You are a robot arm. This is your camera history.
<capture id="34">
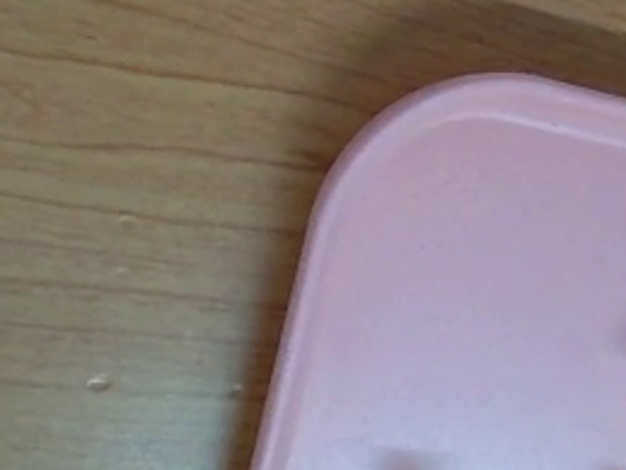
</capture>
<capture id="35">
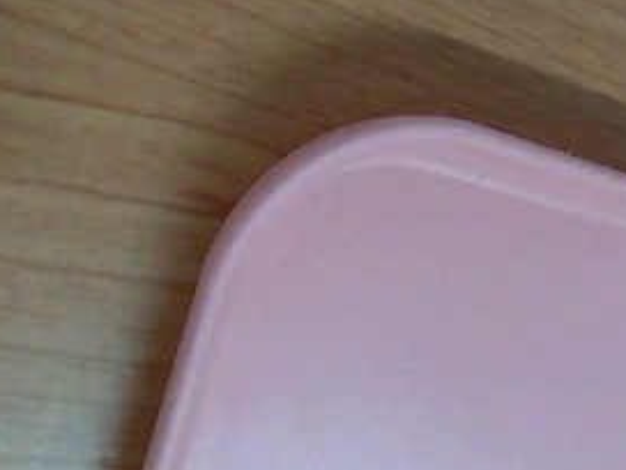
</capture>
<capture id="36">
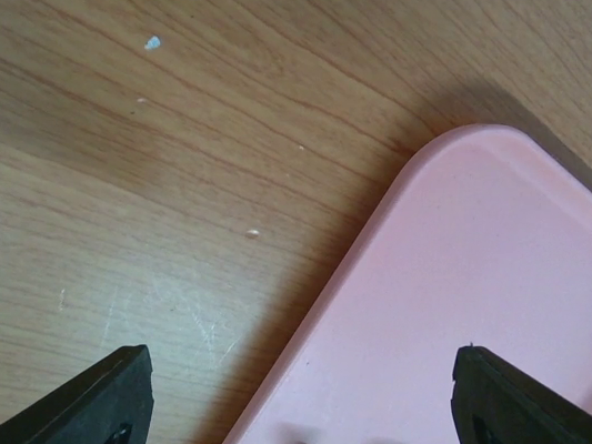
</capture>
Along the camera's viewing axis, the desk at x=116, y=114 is 0.114 meters out.
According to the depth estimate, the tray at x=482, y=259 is 0.179 meters from the camera.
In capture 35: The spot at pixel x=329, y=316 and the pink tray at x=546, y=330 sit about 0.045 meters from each other.
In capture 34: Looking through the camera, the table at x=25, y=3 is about 0.157 meters away.
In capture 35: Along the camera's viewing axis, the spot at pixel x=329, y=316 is 0.154 meters out.
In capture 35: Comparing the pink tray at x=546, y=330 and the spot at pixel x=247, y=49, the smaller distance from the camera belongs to the spot at pixel x=247, y=49.
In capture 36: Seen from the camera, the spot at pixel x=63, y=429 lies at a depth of 0.064 meters.
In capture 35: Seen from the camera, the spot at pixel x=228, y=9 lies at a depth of 0.136 meters.
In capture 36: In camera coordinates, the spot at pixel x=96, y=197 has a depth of 0.121 meters.
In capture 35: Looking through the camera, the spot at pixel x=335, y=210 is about 0.148 meters away.
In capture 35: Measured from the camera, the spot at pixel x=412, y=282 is 0.158 meters away.
